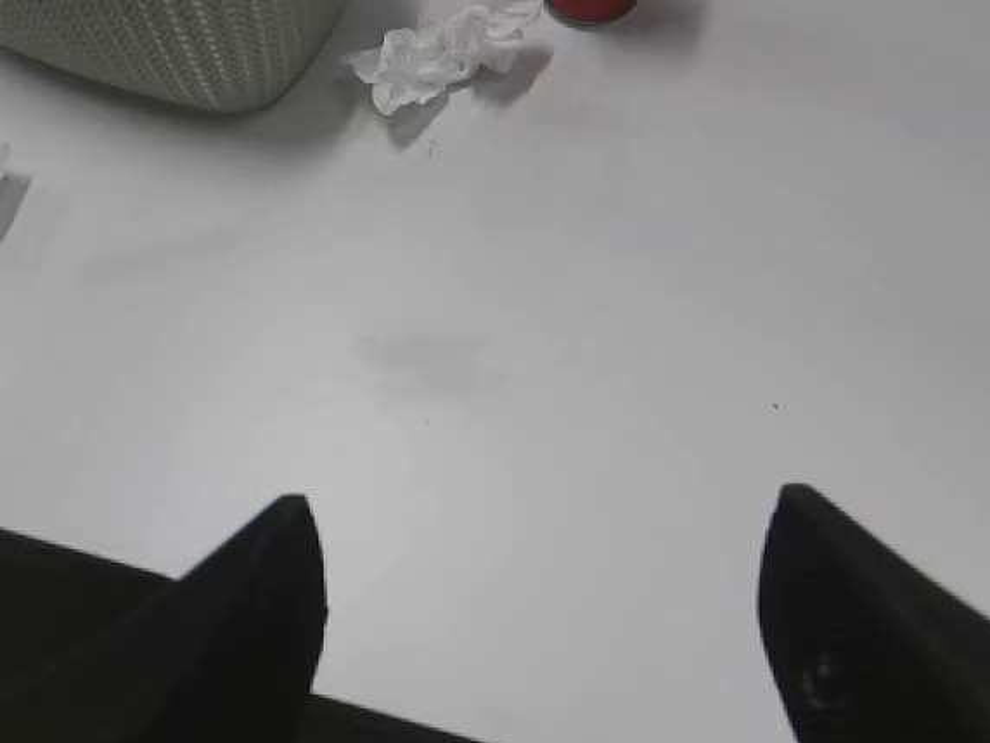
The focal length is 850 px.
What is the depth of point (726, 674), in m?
0.306
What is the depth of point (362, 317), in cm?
36.2
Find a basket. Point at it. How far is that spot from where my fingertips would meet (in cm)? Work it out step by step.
Where the fingertips would meet: at (549, 562), depth ≈ 12.1 cm
Basket: at (191, 44), depth ≈ 34.6 cm
Ahead = object depth − fingertip depth = 34.6 − 12.1 = 22.5 cm
Right of the fingertips ≈ -14.7 cm
Down from the fingertips ≈ -16.3 cm
Total distance = √(ahead² + right² + down²) = √(22.5² + (-14.7)² + (-16.3)²) = 31.4 cm
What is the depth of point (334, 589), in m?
0.310
